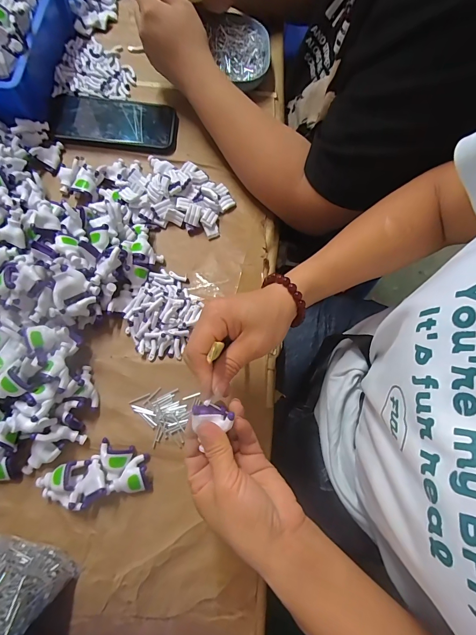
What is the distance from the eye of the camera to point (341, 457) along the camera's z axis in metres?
0.337

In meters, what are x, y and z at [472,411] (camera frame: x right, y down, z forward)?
(0.123, 0.050, 0.175)

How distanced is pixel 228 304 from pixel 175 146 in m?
0.326

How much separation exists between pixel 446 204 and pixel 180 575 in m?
0.416

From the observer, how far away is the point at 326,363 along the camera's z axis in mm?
424

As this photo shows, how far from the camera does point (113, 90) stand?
50.4 centimetres

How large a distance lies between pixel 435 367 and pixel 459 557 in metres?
0.093

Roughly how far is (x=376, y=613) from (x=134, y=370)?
0.960 ft

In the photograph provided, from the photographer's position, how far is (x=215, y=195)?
0.437 m

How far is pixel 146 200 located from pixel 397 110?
0.290 meters

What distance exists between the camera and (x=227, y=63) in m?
0.526

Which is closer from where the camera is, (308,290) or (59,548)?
(308,290)

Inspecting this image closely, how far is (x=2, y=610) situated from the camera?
0.807ft

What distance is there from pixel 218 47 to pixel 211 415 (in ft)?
1.855

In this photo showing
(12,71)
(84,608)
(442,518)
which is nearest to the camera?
(442,518)

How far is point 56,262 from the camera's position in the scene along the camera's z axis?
0.349m

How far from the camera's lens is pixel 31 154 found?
0.439 m

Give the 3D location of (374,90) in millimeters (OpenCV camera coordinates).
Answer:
(123, -205, 302)

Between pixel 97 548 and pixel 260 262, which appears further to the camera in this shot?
pixel 260 262

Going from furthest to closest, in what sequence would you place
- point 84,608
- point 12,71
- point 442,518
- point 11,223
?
point 12,71
point 11,223
point 84,608
point 442,518

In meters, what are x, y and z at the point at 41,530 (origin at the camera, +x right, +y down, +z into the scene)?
(-0.192, 0.208, 0.325)

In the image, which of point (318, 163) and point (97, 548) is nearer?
point (97, 548)

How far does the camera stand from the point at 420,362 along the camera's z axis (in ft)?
0.659
